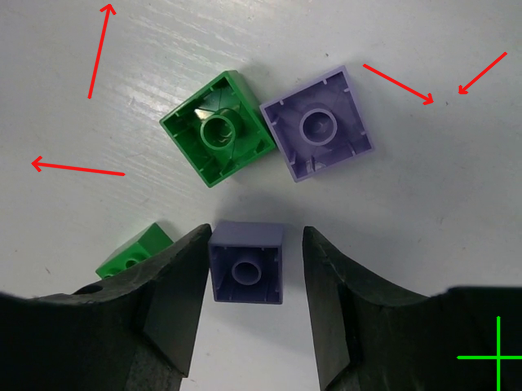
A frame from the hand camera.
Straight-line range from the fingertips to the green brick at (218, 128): 5.1 centimetres.
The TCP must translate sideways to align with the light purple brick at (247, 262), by 0.4 centimetres to the left.
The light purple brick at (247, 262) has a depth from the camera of 14.7 centimetres.
